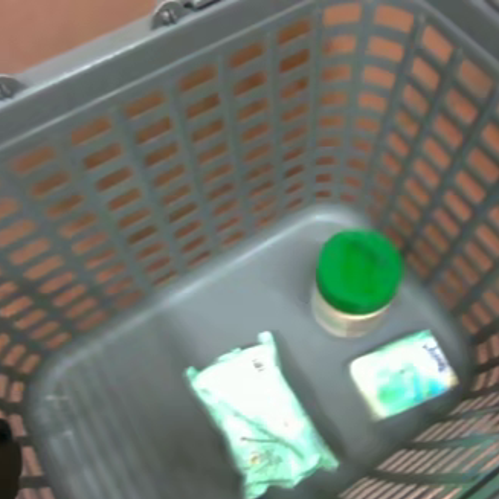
1. Hey, how wide's the green-lidded jar?
roughly 6.3 cm
2. Could you tell me how long the green-lidded jar is in the real world?
roughly 9.2 cm
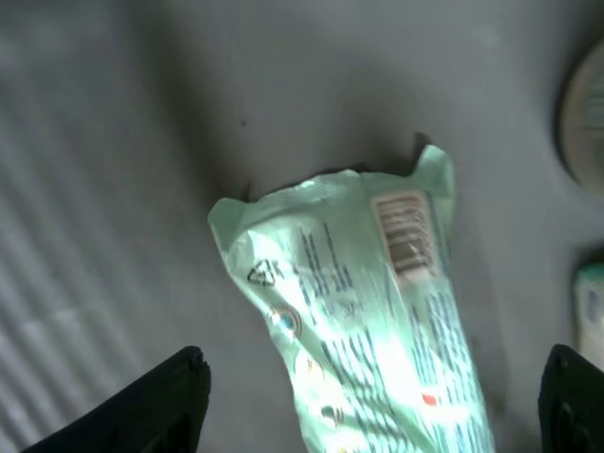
3. Could you tell me how long the white label @ <400, 208> is in the real world?
roughly 2.9 cm
